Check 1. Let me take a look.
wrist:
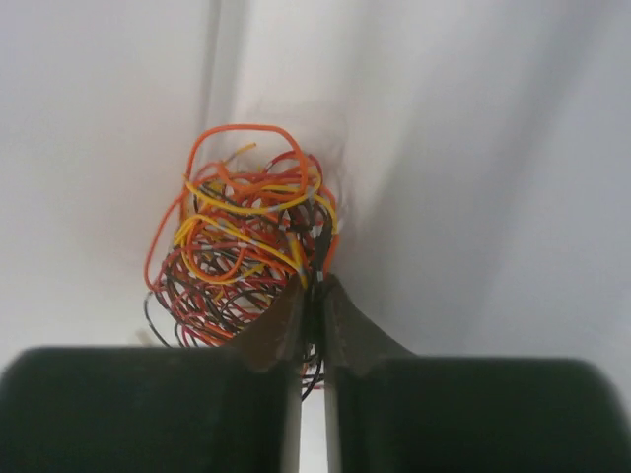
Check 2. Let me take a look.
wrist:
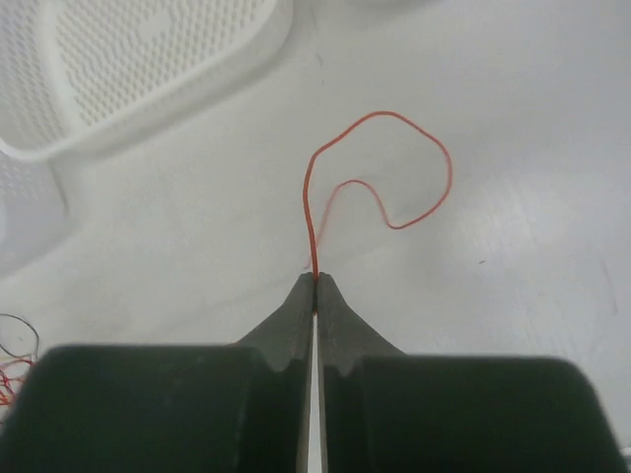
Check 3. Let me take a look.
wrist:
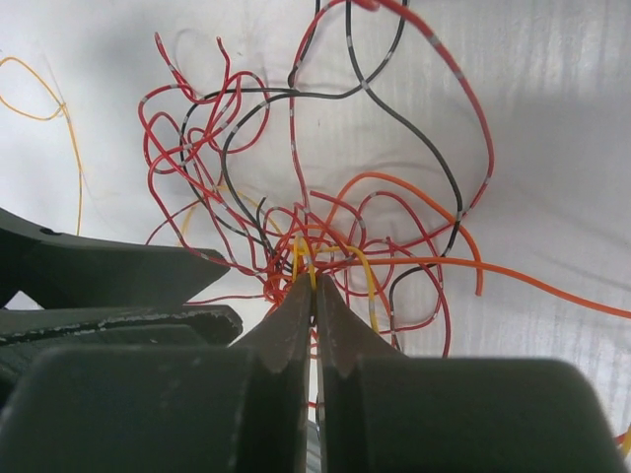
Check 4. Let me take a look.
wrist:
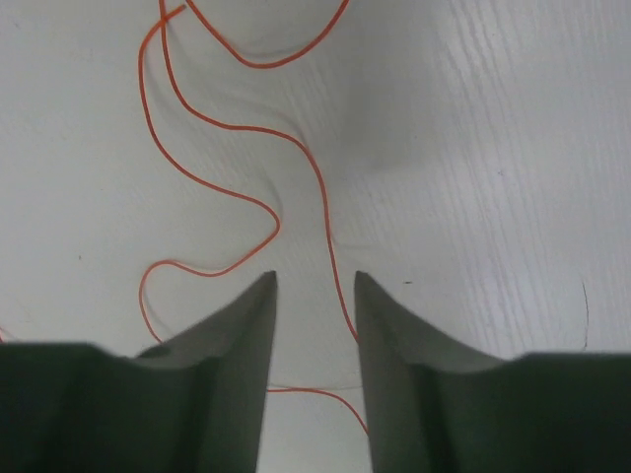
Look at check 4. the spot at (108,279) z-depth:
26.5 centimetres
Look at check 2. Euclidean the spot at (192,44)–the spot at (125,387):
44.6 centimetres
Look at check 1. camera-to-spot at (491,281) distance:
13.6 centimetres
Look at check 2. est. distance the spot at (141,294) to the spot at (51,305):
14.7 centimetres
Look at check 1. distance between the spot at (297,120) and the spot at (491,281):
10.2 centimetres
